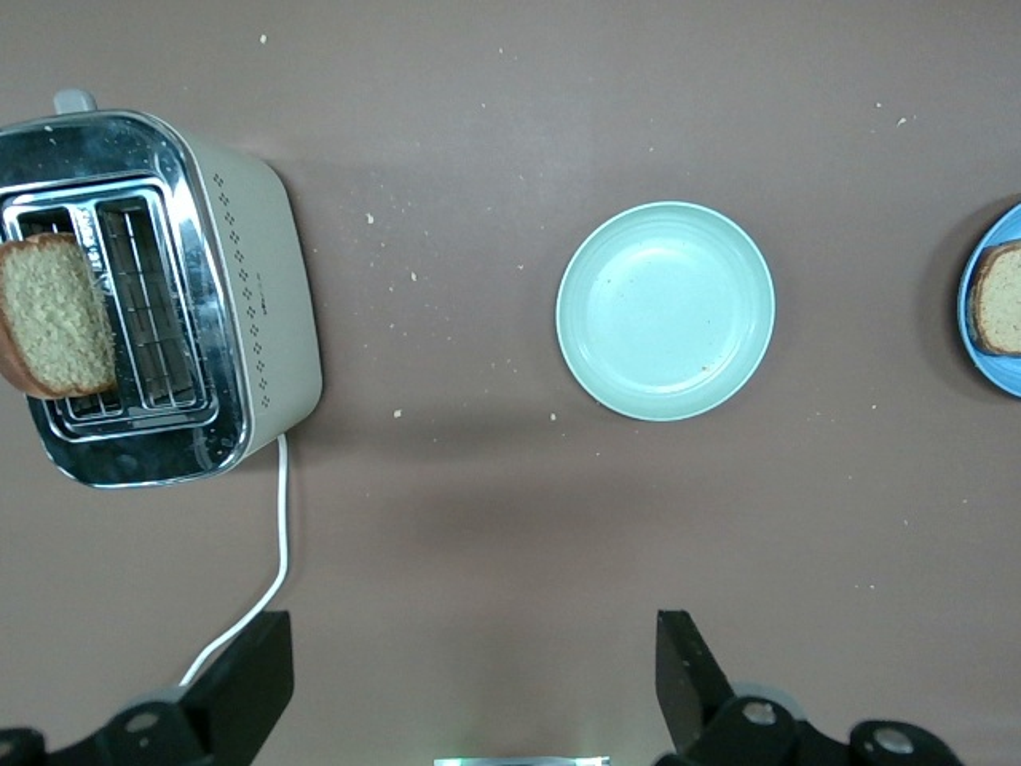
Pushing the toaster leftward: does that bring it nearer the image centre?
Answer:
no
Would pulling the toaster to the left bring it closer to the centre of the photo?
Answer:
no
